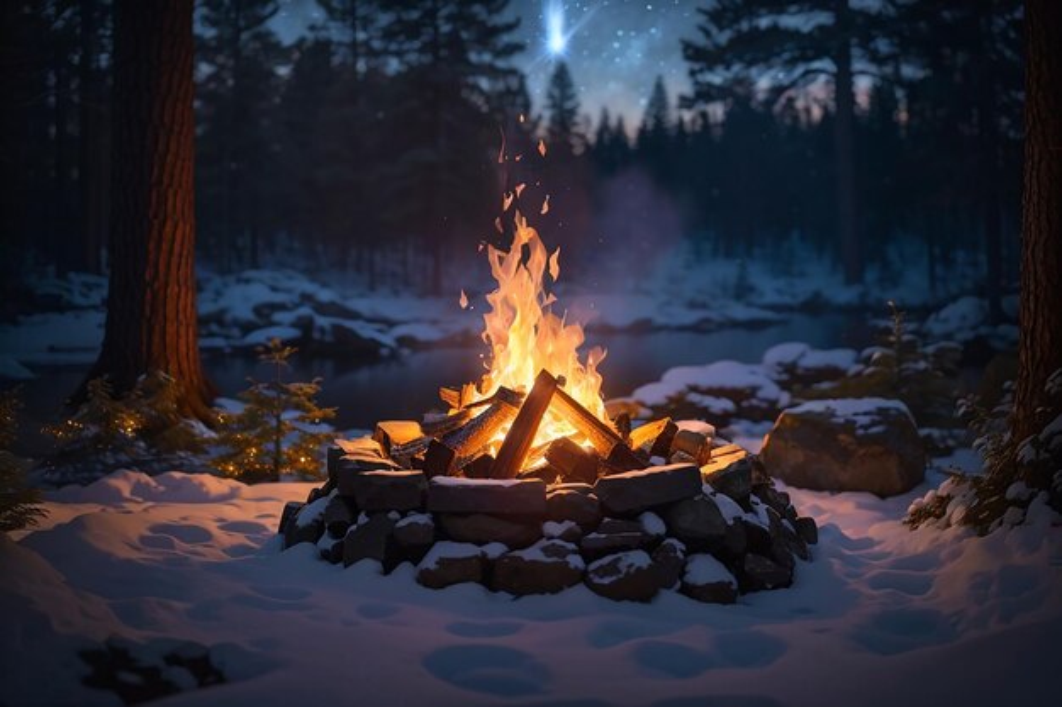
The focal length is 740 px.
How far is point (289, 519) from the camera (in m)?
5.07
